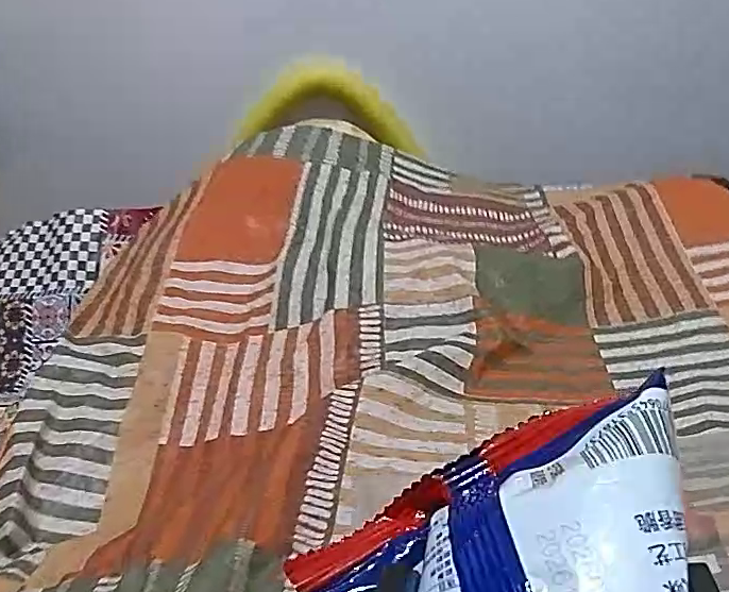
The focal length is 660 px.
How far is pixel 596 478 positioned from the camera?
0.330ft

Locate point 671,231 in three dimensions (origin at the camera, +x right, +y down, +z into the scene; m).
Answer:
(0.320, -0.078, 0.641)

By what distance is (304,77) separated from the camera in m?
1.444

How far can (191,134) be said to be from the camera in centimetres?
150.7

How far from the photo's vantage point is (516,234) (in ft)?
2.305

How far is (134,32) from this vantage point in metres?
1.373

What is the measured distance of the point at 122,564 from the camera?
33.0cm

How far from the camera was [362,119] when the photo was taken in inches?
58.72

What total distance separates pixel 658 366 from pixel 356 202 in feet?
1.245

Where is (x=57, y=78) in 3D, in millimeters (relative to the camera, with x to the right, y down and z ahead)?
(-769, -541, 1405)

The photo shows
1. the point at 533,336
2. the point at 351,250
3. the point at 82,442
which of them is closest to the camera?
the point at 82,442

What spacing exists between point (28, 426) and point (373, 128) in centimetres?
116.5

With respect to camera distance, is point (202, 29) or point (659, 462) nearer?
point (659, 462)

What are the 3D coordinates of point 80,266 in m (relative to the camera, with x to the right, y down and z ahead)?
(-0.422, -0.058, 0.898)

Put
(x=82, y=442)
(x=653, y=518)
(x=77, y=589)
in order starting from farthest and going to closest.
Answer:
(x=82, y=442) → (x=77, y=589) → (x=653, y=518)

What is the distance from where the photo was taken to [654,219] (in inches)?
26.02

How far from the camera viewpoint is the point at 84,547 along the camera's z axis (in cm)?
37.6

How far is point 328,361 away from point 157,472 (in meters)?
0.161

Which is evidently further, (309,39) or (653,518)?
(309,39)

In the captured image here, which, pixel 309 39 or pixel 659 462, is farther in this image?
pixel 309 39

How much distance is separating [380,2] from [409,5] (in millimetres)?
64

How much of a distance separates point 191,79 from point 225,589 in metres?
1.372

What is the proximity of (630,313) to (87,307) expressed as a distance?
52.2cm
